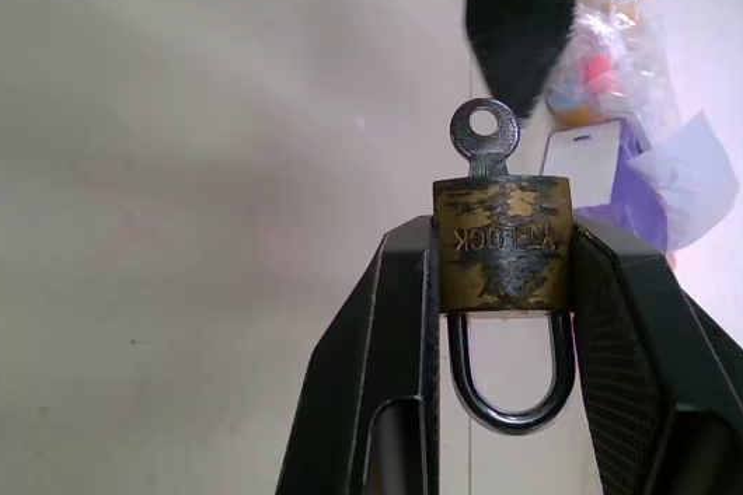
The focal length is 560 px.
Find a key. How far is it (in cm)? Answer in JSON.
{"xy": [484, 136], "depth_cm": 10.5}
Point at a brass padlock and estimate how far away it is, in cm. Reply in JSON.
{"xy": [501, 244], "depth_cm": 9.2}
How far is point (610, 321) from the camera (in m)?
0.072
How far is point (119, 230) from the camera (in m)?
0.156
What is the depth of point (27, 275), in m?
0.135
